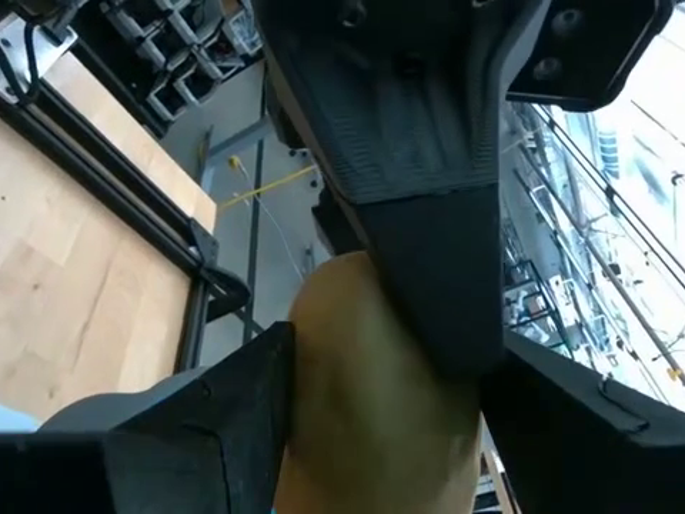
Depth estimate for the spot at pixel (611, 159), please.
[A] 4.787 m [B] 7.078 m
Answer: A
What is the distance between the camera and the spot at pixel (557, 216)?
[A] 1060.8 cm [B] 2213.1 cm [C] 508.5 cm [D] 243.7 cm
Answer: C
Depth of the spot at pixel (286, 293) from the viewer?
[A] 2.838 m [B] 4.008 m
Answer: A
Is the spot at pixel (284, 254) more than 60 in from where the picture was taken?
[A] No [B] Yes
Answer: B
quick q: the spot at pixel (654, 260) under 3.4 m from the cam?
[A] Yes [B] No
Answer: B
